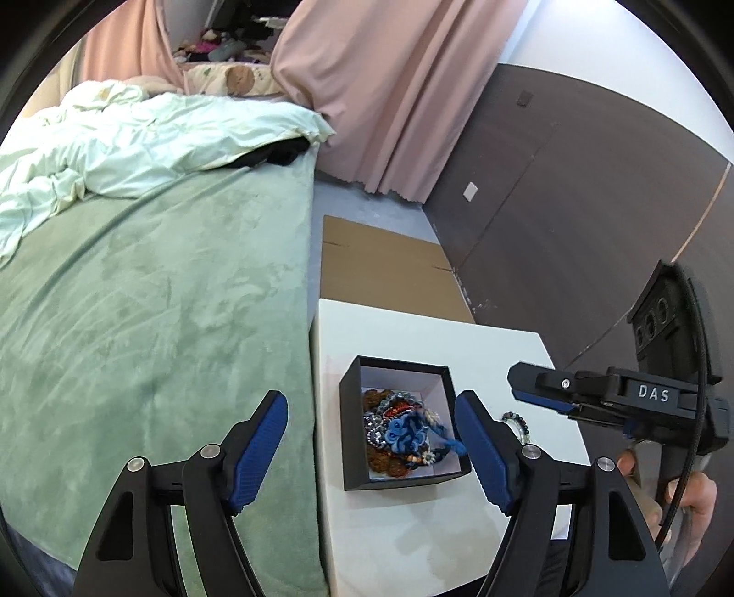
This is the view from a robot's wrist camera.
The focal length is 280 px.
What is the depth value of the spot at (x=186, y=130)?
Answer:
Roughly 519 mm
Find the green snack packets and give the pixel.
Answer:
No green snack packets in view
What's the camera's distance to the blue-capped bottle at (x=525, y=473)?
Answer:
No blue-capped bottle in view
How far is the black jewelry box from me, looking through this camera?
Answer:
Roughly 232 mm
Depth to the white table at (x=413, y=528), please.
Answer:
Roughly 217 mm
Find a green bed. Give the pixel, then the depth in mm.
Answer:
(x=152, y=322), 251 mm
